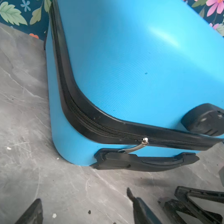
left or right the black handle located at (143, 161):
Right
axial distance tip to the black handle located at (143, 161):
97 mm
